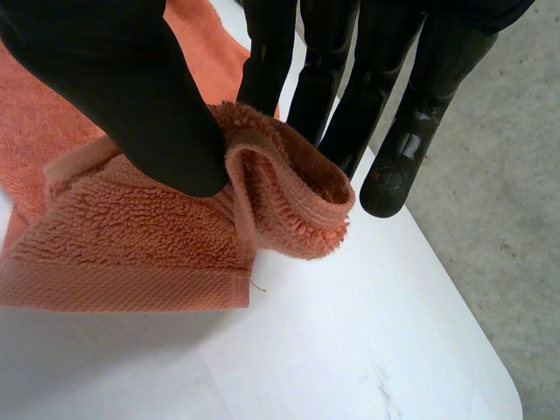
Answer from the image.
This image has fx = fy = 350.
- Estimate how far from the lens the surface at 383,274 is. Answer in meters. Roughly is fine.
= 0.44
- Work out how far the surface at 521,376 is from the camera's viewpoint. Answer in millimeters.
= 594
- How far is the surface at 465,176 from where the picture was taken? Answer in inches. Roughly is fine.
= 23
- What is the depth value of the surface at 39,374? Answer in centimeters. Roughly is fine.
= 15
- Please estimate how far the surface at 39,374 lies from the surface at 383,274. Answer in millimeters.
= 373
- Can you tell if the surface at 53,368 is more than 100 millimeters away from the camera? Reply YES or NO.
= YES
